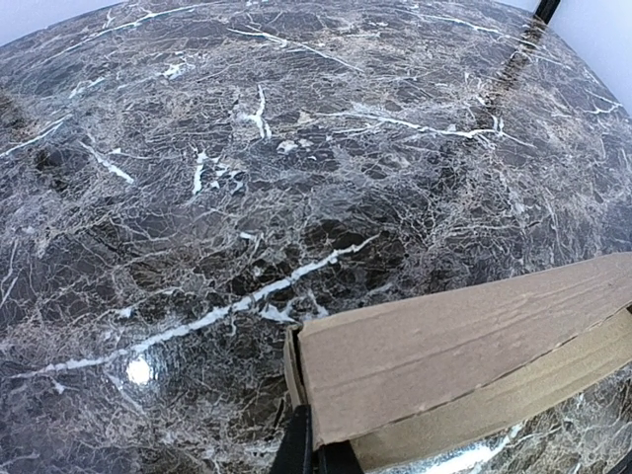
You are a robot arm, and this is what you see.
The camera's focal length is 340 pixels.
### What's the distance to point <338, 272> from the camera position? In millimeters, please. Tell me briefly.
The distance from the camera to point <338, 272> is 214 millimeters.

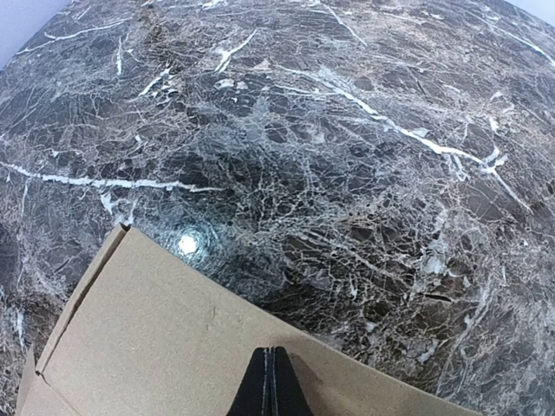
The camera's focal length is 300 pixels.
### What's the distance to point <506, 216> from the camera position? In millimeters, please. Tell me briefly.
The distance from the camera to point <506, 216> is 157 millimeters.

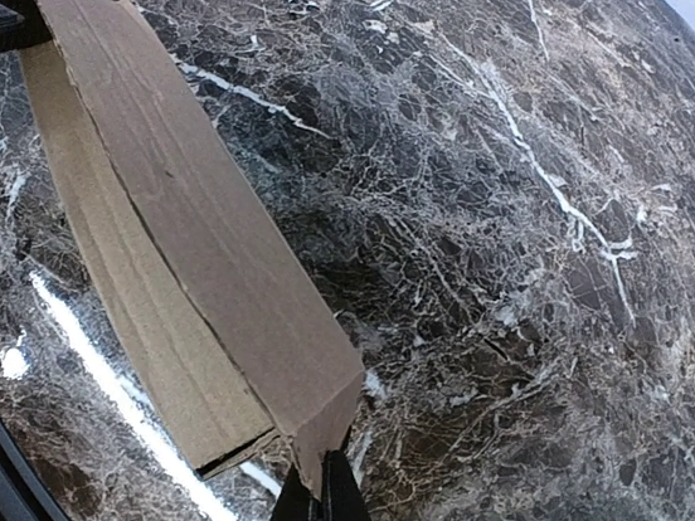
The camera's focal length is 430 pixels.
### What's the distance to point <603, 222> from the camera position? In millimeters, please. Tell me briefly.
The distance from the camera to point <603, 222> is 246 millimeters.

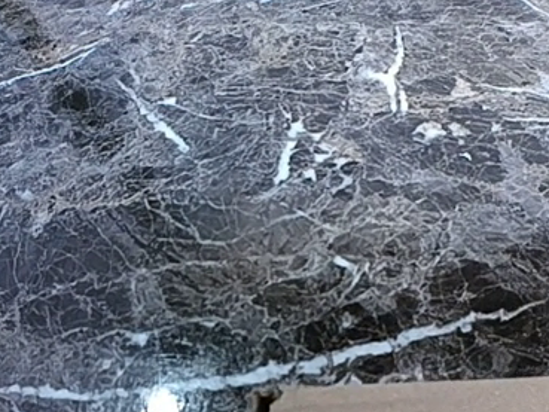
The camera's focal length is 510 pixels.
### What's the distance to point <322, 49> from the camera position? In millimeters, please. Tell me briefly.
The distance from the camera to point <322, 49> is 287 millimeters.

